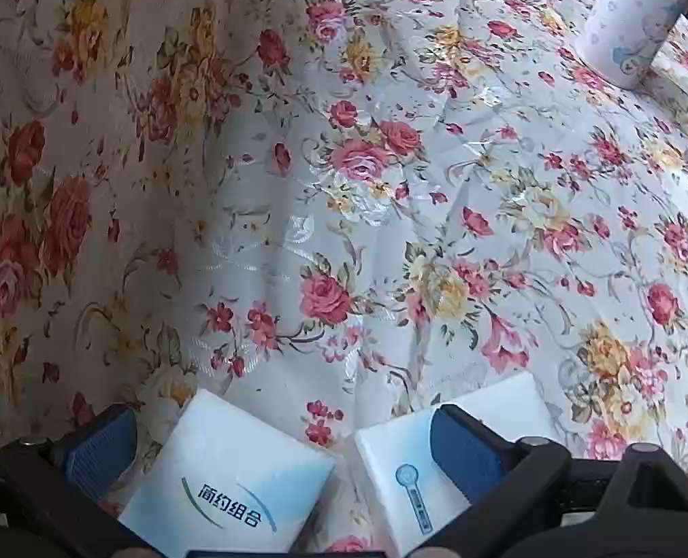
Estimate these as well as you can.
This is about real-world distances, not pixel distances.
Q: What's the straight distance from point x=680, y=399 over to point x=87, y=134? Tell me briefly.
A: About 27.2 cm, straight-line.
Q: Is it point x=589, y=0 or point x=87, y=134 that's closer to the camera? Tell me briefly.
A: Point x=87, y=134 is closer to the camera.
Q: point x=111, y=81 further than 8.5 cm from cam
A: yes
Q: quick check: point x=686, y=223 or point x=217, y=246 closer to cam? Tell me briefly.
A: It's point x=217, y=246.
